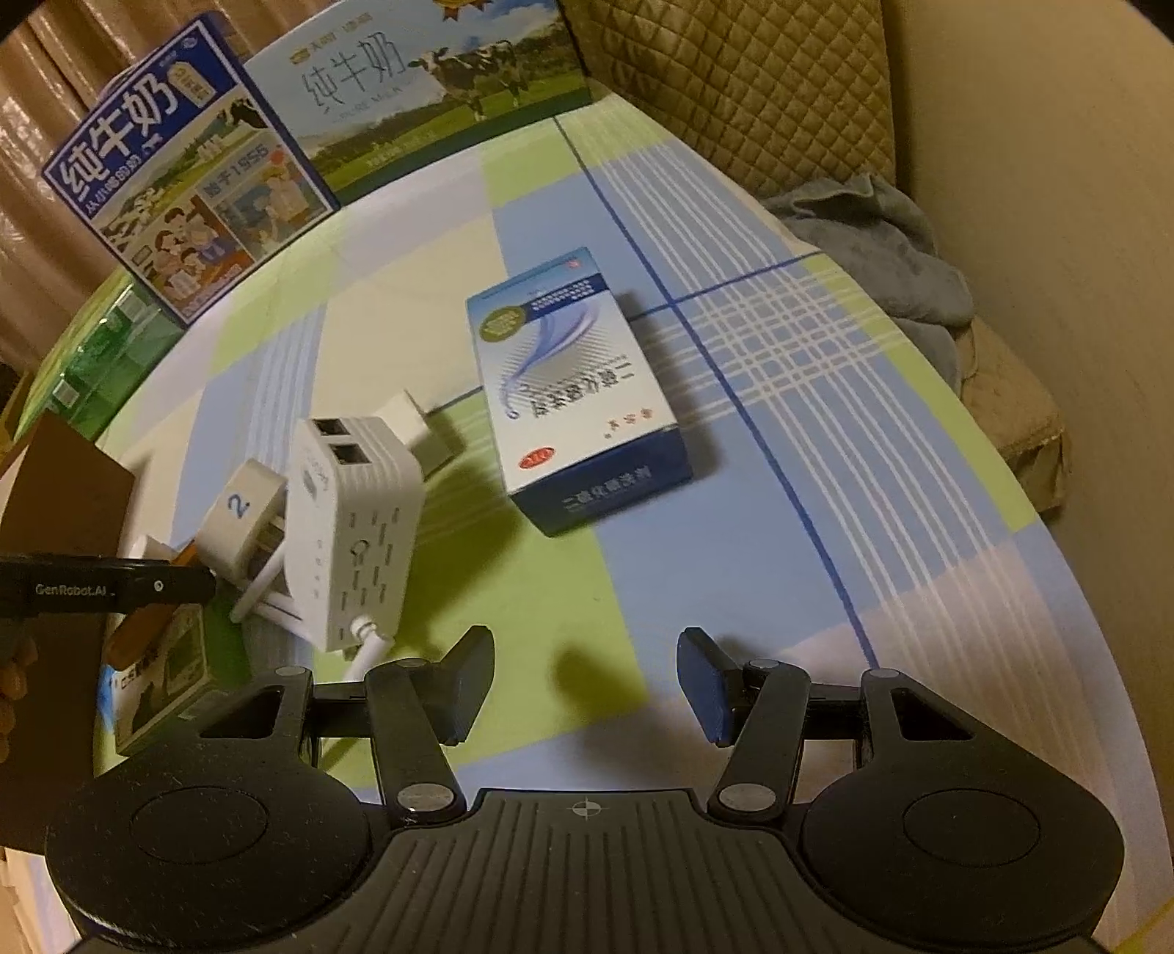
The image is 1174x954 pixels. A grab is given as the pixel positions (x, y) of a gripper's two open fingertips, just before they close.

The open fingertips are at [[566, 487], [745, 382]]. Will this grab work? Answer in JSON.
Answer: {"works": false, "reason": "finger_hits_object"}

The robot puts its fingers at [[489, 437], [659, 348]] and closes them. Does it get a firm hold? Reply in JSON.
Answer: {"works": true}

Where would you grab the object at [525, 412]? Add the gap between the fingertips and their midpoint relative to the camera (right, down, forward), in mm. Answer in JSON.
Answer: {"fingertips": [[487, 429], [663, 354]], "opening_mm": 86, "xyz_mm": [-7, -51, 241]}

